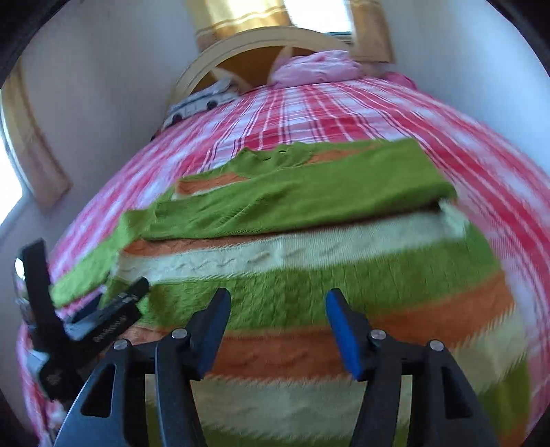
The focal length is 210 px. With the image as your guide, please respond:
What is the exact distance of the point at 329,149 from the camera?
0.307 m

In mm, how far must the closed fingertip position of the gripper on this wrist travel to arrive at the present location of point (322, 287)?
39

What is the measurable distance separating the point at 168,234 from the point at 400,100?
71.4 cm

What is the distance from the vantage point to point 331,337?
12.4 cm

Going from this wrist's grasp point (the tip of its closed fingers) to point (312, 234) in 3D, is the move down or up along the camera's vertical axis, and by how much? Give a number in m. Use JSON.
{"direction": "up", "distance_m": 0.040}

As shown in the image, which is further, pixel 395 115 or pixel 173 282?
pixel 395 115

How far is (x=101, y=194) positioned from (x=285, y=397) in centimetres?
96.0

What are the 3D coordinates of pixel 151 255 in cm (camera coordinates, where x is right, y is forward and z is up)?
(-16.2, 24.3, -2.2)

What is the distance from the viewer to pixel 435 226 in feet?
0.487

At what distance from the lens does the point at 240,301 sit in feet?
0.533

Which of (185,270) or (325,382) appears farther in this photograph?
(185,270)

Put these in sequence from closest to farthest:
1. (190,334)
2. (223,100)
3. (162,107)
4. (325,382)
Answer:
(190,334), (325,382), (223,100), (162,107)

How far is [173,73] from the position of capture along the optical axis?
1.173 m

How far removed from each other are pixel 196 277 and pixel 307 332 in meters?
0.120

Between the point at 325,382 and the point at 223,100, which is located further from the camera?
the point at 223,100

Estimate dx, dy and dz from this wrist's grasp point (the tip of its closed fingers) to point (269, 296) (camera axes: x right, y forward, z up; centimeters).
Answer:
(-0.7, 2.9, -0.7)

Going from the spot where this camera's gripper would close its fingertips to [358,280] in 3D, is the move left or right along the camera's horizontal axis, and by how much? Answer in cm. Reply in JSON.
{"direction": "right", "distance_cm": 5.8}

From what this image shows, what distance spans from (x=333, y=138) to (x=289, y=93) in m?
0.672

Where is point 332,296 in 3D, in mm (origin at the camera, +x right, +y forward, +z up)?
(31, 113, -32)

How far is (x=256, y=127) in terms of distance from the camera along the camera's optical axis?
20.03 inches

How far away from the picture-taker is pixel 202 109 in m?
1.143

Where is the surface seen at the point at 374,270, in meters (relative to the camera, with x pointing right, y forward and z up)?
(0.073, 0.147, -0.024)

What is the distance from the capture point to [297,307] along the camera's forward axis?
0.477 ft

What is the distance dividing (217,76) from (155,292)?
167.7 centimetres

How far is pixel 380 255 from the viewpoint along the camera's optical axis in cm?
15.4

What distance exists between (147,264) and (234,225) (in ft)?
0.427

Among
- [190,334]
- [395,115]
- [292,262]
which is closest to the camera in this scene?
[190,334]
